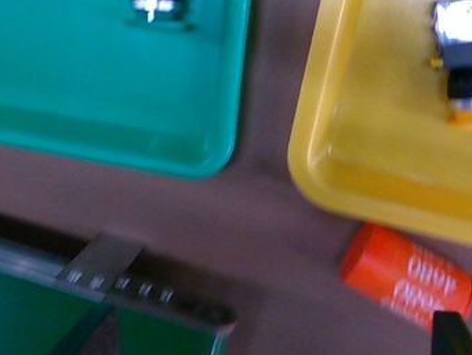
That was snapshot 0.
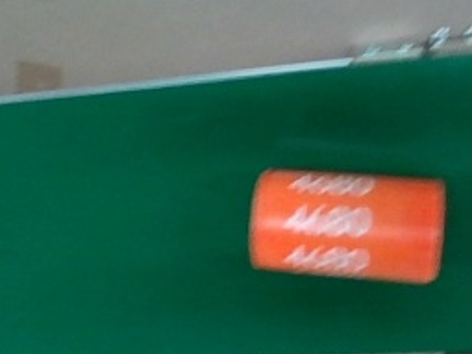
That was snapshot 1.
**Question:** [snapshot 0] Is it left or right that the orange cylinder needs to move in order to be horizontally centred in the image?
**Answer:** left

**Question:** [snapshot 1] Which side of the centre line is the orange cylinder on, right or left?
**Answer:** right

